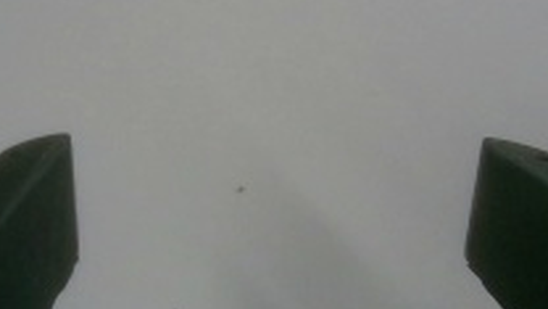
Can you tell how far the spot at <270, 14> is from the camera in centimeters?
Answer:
25.6 cm
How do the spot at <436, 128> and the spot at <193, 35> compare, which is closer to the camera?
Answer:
The spot at <436, 128>
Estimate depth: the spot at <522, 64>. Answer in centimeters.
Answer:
23.0 cm
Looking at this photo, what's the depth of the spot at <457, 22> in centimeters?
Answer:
24.5 cm
